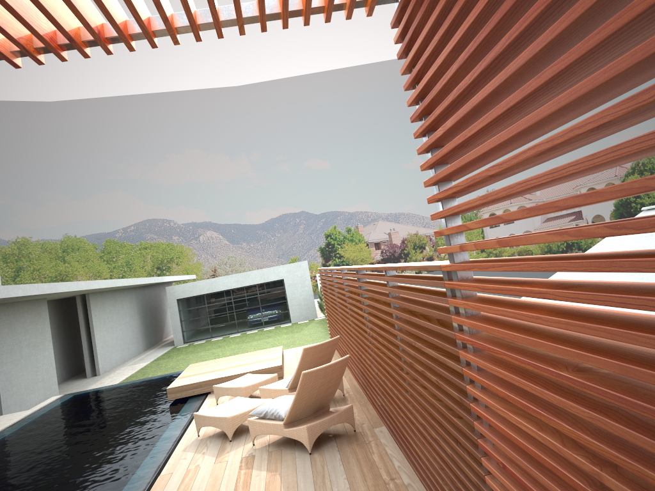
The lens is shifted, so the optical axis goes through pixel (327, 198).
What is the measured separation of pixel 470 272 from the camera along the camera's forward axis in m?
2.73

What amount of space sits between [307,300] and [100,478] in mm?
21031

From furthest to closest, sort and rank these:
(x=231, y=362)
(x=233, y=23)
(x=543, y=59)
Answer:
(x=231, y=362) → (x=233, y=23) → (x=543, y=59)

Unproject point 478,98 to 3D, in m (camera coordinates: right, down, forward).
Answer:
(0.53, -0.35, 1.98)

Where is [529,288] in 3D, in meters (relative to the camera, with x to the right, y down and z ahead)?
(0.66, 0.30, 1.84)

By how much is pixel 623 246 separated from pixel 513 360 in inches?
500

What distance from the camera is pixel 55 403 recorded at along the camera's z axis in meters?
12.0

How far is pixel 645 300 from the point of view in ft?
4.11

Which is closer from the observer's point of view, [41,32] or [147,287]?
[41,32]

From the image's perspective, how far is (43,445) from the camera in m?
8.31

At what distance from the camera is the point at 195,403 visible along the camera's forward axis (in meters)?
9.21

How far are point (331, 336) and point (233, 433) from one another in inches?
250

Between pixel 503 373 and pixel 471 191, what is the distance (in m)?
0.80

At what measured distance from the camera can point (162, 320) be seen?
1242 inches

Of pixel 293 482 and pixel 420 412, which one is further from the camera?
pixel 293 482

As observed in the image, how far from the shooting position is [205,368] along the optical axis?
11161 millimetres

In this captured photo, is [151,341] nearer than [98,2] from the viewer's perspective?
No

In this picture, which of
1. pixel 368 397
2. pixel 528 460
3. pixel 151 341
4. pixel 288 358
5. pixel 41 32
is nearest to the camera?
pixel 528 460

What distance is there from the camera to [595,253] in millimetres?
1644

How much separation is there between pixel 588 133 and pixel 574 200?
182mm

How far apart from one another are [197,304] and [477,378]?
25577 millimetres

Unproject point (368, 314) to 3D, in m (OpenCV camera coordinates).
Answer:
(0.44, 1.25, 6.09)

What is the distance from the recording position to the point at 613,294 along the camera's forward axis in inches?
54.1
